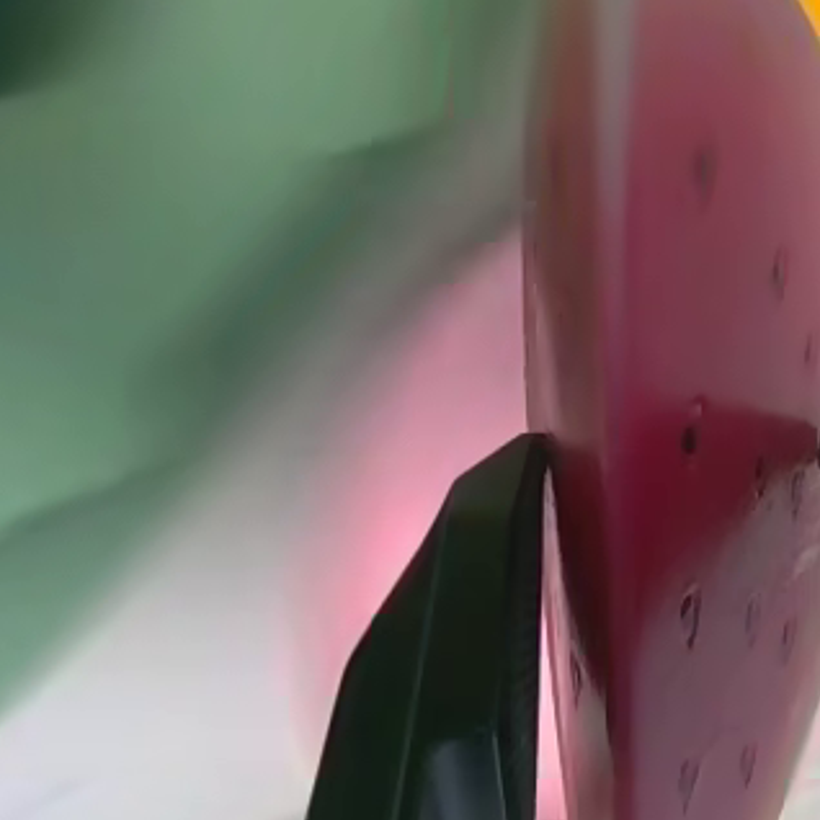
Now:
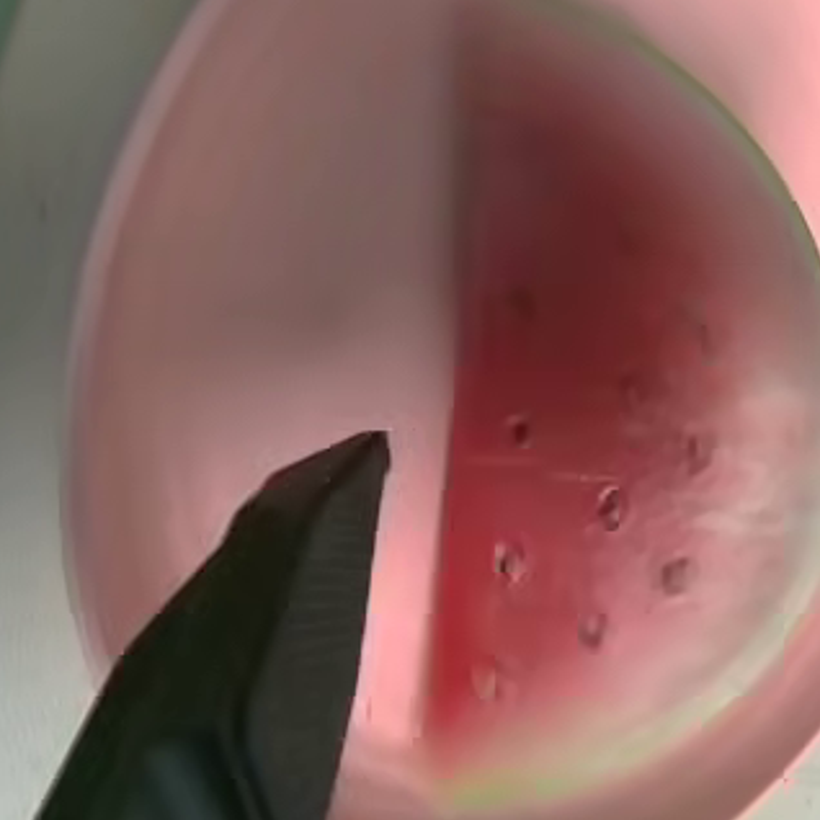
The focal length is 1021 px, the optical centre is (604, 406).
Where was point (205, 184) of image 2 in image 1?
[435, 318]
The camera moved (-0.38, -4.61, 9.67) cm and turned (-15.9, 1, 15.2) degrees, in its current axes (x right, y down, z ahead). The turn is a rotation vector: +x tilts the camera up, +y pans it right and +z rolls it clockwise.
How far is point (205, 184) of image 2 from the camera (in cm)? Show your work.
Match in image 1: (435, 318)
Lens distortion: small
Corrected for the turn = (435, 318) rotated by (15.9, -1, -15.2) degrees = (349, 75)
Parallax in x = 349 - 205 = 144 px
Pixels from centre = 349 - 604 = -255 px
Depth = (focal length * move right - pixels from centre * move ahead) / parallax = (1021 * (-0.38) - (-255) * 9.67) / 144 = (-387.98 - (-2465.85)) / 144 = 2077.87 / 144 = 14.4 cm
